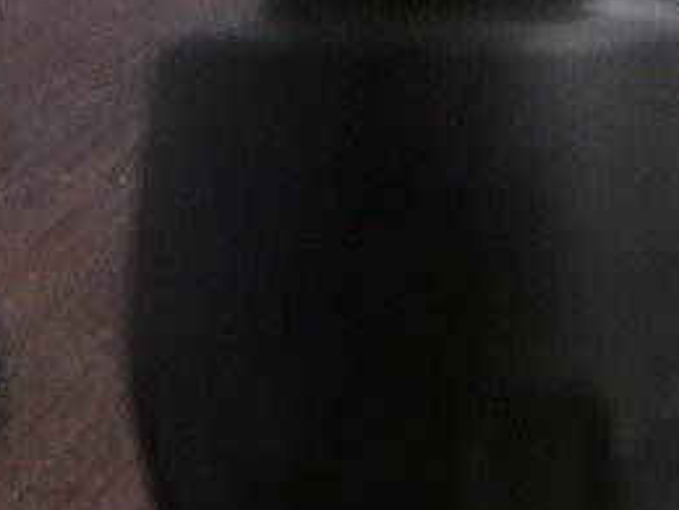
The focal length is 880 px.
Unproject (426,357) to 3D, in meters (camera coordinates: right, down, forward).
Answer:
(0.004, 0.005, 0.041)

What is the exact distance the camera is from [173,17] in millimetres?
516

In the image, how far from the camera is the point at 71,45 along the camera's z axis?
49.6cm

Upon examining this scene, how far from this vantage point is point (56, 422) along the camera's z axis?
0.975 feet

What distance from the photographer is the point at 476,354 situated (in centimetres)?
4.1

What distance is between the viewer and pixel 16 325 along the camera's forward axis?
33.2cm

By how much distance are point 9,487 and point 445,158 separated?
277 mm

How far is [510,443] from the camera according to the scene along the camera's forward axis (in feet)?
0.137

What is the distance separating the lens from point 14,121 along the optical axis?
17.26 inches

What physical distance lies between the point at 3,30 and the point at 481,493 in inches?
21.48

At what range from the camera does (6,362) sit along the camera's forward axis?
1.044 feet

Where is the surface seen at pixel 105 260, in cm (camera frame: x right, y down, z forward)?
(-9.7, 0.0, 35.8)

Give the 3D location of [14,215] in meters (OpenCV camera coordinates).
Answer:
(-0.147, -0.021, 0.382)

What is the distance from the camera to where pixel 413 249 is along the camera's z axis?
4.1cm
